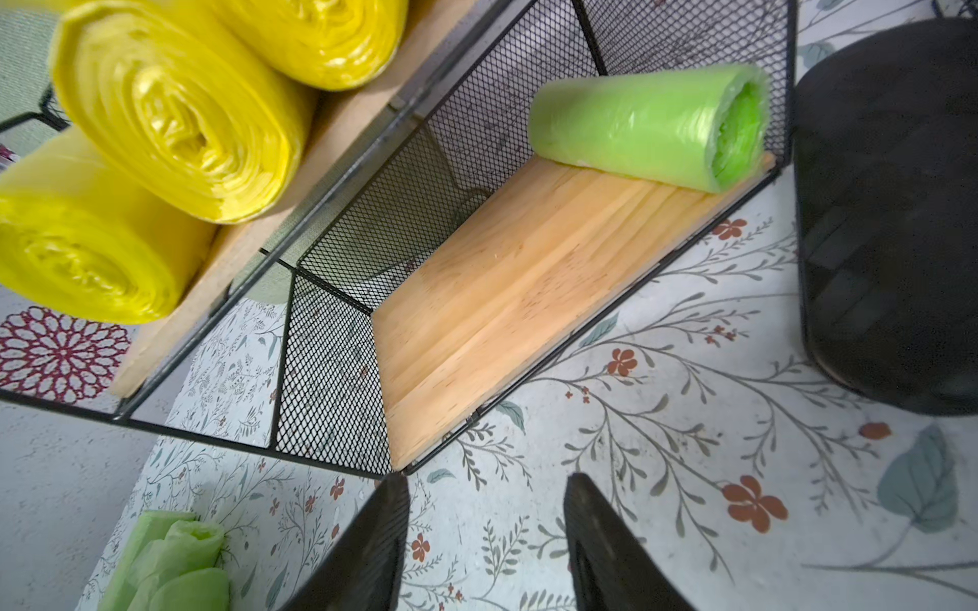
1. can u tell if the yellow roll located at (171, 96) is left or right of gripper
Looks like left.
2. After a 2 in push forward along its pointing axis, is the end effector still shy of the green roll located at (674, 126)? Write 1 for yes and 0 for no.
1
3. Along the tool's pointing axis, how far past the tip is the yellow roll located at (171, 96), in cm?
Approx. 3.2 cm.
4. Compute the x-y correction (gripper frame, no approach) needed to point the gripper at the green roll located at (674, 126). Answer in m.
Go 0.090 m right and 0.084 m up.
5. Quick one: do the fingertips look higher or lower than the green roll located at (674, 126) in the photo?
The fingertips are lower in the photo.
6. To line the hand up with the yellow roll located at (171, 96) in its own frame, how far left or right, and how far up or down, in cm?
It's 7.8 cm left and 9.2 cm up.
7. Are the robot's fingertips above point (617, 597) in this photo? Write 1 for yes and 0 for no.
1.
